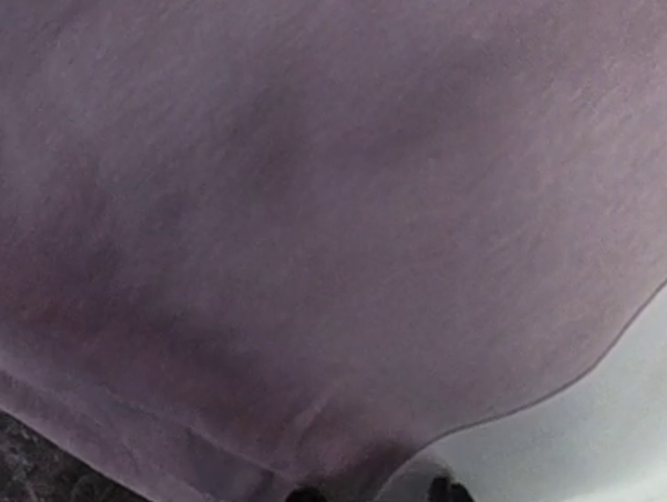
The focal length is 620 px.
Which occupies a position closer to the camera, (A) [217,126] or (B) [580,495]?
(A) [217,126]

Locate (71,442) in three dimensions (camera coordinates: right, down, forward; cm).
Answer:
(-4.4, 3.3, 9.7)

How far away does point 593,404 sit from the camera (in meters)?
0.09

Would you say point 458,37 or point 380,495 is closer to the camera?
point 458,37

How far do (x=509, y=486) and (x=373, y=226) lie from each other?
0.05 m

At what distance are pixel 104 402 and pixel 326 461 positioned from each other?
36 mm

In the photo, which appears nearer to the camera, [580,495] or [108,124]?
[108,124]

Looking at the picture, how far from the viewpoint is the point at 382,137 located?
72 mm

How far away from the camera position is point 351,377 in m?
0.09

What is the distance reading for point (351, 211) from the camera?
77 millimetres

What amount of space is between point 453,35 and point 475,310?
0.120 feet

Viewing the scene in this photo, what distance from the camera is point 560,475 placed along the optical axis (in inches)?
3.74

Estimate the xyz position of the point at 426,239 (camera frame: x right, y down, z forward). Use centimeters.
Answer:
(1.2, -0.1, 7.8)

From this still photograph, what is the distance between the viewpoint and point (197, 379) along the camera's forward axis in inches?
3.50

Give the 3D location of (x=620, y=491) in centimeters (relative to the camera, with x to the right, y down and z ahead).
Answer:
(5.0, 4.4, 9.7)

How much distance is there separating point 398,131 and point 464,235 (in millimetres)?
16

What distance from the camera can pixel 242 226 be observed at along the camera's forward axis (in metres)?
0.08

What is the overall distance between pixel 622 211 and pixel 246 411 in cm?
6.0

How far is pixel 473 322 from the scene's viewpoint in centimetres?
8.3

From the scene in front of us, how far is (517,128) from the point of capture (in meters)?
0.07
